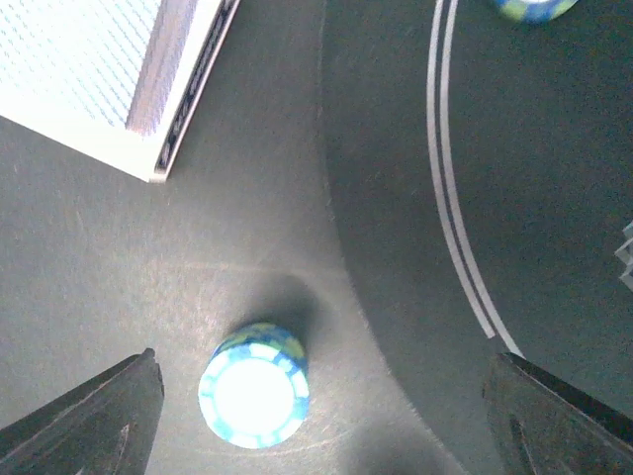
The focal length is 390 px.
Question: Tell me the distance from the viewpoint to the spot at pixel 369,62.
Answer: The estimated depth of the spot at pixel 369,62 from the camera is 15.6 centimetres.

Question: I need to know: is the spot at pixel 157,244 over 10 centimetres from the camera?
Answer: Yes

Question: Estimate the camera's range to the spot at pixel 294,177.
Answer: Along the camera's viewing axis, the spot at pixel 294,177 is 16.4 centimetres out.

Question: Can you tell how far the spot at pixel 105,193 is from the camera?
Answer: The camera's distance to the spot at pixel 105,193 comes out to 16.8 centimetres.

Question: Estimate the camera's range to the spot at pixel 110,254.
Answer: In this image, the depth of the spot at pixel 110,254 is roughly 17.1 centimetres.

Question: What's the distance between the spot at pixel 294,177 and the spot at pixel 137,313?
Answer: The straight-line distance between the spot at pixel 294,177 and the spot at pixel 137,313 is 9.3 centimetres.

